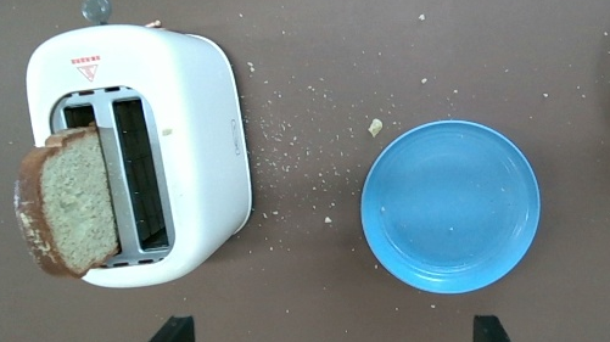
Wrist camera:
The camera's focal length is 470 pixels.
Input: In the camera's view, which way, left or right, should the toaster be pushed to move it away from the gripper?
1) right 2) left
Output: 2
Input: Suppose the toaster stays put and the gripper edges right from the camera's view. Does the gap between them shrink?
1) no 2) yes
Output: 1
